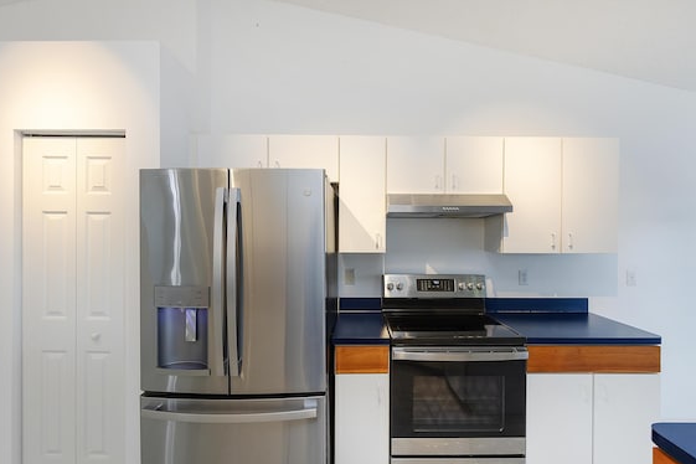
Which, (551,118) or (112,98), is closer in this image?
(112,98)

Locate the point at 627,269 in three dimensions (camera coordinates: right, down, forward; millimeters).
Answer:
(2002, 271, 3143)

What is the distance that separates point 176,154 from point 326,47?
1301mm

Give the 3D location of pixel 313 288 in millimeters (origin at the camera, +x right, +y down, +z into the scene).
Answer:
(-164, 268, 2123)

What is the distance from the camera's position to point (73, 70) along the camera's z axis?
2.42 meters

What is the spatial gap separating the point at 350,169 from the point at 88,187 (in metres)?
1.46

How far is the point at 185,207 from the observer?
2092 mm

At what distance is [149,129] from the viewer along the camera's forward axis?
242 centimetres

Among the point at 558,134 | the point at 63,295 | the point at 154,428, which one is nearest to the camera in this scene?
the point at 154,428

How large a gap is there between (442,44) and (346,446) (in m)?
2.67

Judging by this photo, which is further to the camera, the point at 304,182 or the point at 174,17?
the point at 174,17

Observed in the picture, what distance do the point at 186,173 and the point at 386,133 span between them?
1.53 m

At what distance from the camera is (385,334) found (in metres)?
2.47

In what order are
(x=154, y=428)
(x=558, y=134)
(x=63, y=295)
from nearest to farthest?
(x=154, y=428) → (x=63, y=295) → (x=558, y=134)

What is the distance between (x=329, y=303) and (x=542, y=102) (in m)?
2.09

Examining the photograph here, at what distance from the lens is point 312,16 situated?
3.16 m

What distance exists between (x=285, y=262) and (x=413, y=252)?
1253 mm

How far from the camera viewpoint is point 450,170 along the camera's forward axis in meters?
2.75

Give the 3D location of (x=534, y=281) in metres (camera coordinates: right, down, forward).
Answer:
(1.31, 0.35, 3.11)

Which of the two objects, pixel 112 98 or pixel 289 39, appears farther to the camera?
pixel 289 39

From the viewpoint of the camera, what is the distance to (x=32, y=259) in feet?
8.10

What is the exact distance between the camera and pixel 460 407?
2.35 meters

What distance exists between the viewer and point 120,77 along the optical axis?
242 centimetres
